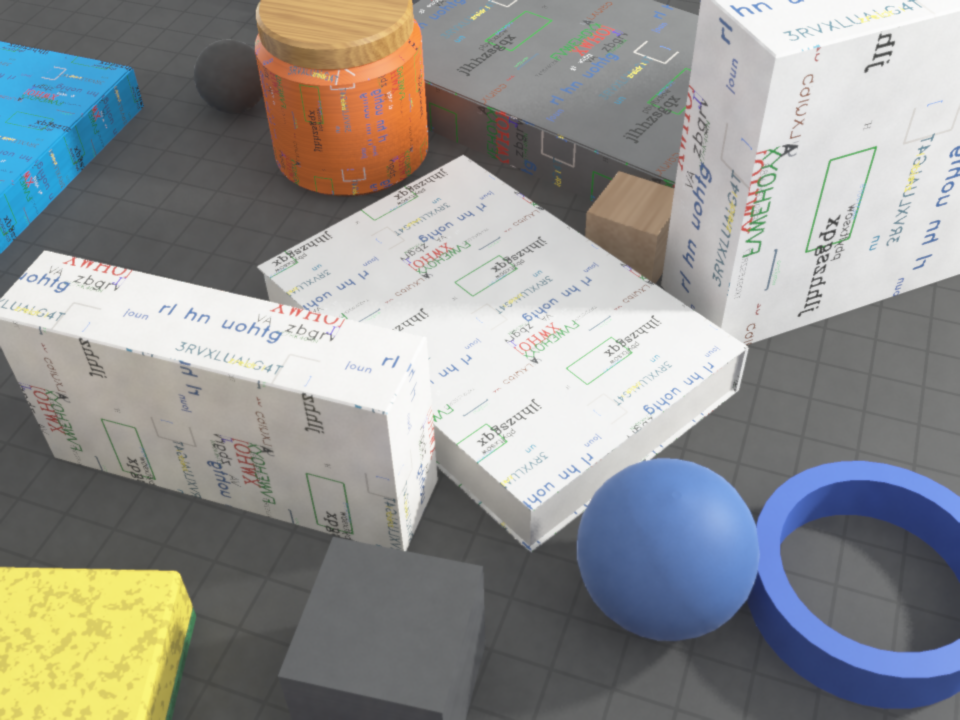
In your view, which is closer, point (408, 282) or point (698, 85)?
point (698, 85)

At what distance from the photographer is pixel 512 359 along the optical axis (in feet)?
1.571

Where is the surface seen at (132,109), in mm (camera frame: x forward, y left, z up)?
(660, 210, 151)

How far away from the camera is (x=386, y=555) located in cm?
38.1

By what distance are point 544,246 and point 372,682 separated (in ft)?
0.817

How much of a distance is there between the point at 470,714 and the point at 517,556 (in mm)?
70

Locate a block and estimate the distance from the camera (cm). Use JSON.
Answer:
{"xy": [386, 637], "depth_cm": 36.0}

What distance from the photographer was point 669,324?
1.613ft

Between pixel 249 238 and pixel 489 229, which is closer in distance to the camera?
pixel 489 229

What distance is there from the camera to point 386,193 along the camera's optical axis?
1.993 feet

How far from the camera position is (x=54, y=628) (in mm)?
391

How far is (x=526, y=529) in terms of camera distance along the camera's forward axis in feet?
1.445

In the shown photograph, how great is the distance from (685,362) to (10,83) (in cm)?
43.2

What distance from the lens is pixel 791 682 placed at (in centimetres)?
40.5

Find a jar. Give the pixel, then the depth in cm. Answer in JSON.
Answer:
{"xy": [343, 92], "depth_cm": 55.1}

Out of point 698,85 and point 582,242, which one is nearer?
point 698,85

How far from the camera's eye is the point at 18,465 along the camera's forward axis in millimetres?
481

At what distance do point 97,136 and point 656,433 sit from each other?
0.376 m

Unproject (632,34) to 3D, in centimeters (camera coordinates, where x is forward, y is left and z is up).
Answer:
(65.3, -9.1, 19.5)
